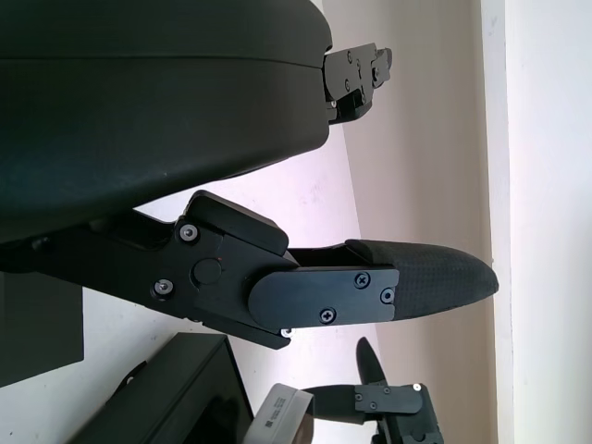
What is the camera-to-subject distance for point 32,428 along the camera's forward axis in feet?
0.485

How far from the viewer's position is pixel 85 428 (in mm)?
158

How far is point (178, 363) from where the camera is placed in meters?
0.185

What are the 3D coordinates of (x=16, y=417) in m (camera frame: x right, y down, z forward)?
(-0.110, 0.079, 0.143)

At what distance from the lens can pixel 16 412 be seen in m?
0.143

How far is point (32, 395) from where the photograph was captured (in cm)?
14.9

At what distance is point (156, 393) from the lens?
168mm

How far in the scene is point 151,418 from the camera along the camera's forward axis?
0.508 feet

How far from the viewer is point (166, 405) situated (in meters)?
0.160

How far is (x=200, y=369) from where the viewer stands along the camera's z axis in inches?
7.09
